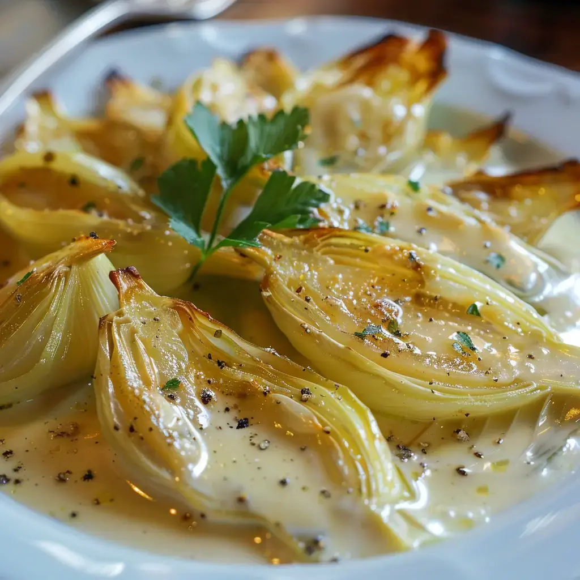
Report the point-to-point distance between the braised fennel wedge at (241, 430) and the green parsley stem at (216, 225). In mm, please. Answer in a sentence.
The segment joining the braised fennel wedge at (241, 430) and the green parsley stem at (216, 225) has a length of 62 mm.
How wide is the braised fennel wedge at (241, 430), so I know how far to open the claw? In mm, please. Answer in a sentence.
Side to side, the width of the braised fennel wedge at (241, 430) is about 43 mm.
If you measured the green parsley stem with a tape, what would you get along its longest side? In mm, please. Answer in a sentence.
End to end, the green parsley stem spans about 35 mm.
